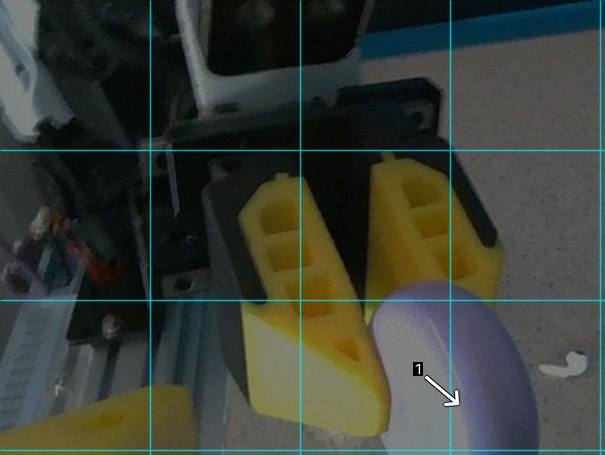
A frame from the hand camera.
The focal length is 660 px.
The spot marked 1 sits 3 cm from the gripper's fingertips.
